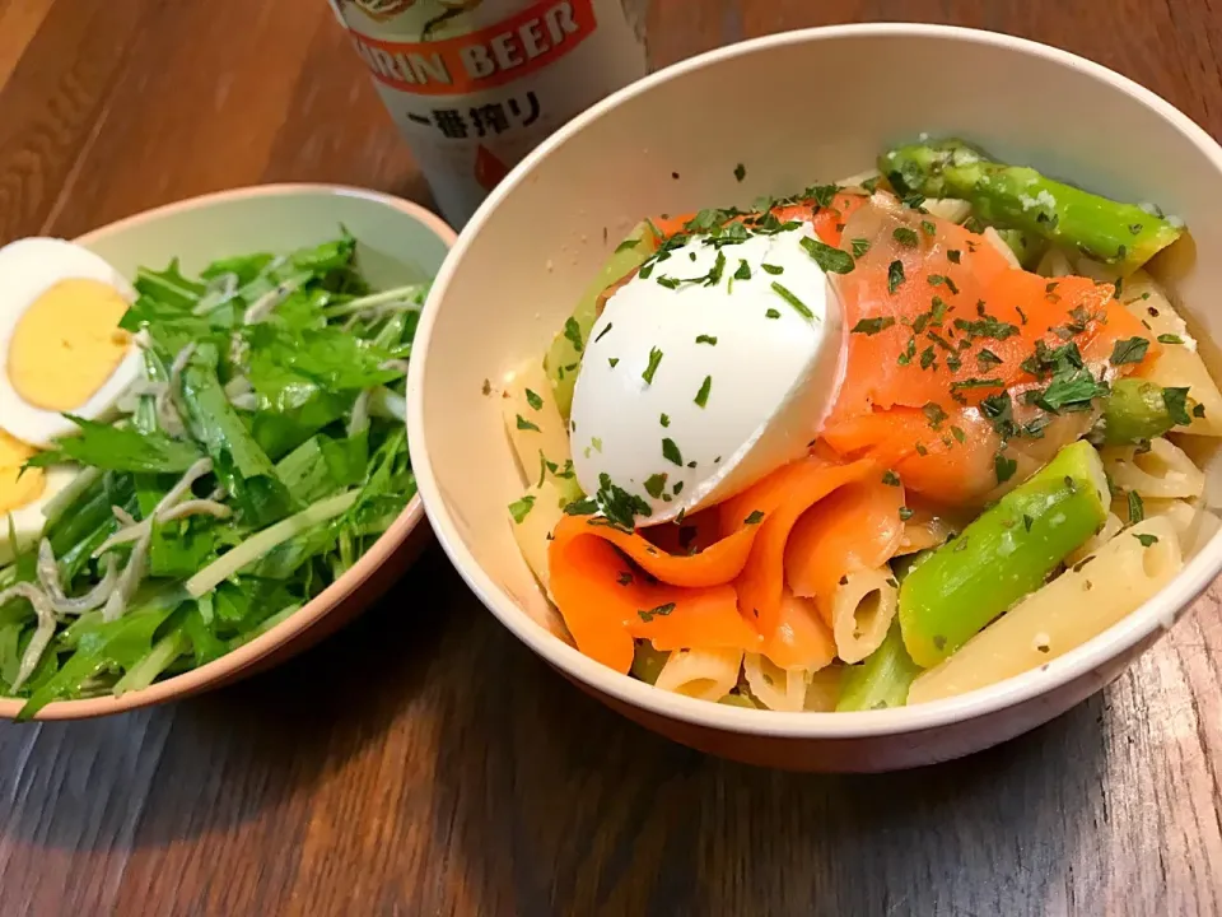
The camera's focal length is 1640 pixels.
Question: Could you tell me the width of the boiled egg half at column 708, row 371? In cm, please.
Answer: Probably around 4.1 cm.

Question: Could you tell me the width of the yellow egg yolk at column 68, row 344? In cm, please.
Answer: Probably around 2.6 cm.

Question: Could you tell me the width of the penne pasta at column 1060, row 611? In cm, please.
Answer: Probably around 1.0 cm.

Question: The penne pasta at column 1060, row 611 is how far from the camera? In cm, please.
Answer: The depth is 25.5 cm.

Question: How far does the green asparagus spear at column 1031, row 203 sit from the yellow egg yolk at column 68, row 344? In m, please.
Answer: Around 0.236 m.

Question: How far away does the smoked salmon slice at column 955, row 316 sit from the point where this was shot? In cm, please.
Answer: Somewhere near 27.7 cm.

